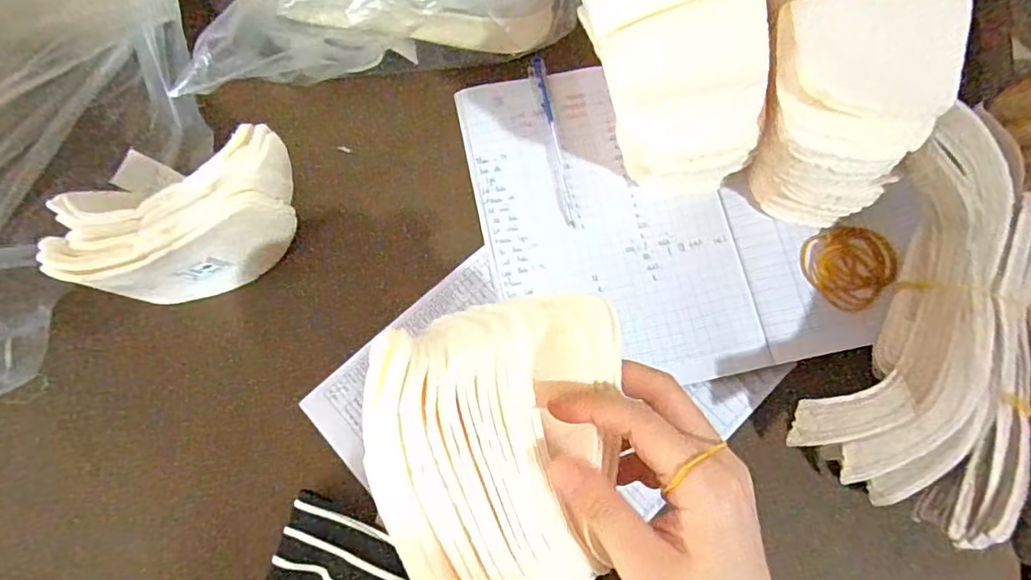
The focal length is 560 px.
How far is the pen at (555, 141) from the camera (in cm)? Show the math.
Edge pixels: (533, 56), (569, 226)
Real span across the line of sight ~ 13.1 cm
Apparent span = sqrt((569 - 533)**2 + (226 - 56)**2) = 174 px
Depth = focal length * real span / apparent span = 560 * 13.1 / 174 = 42.2 cm
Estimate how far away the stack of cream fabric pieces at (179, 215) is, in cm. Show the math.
Edge pixels: (35, 255), (293, 195)
Real span across the line of sight ~ 16.3 cm
Apparent span = sqrt((293 - 35)**2 + (255 - 195)**2) = 265 px
Depth = focal length * real span / apparent span = 560 * 16.3 / 265 = 34.4 cm
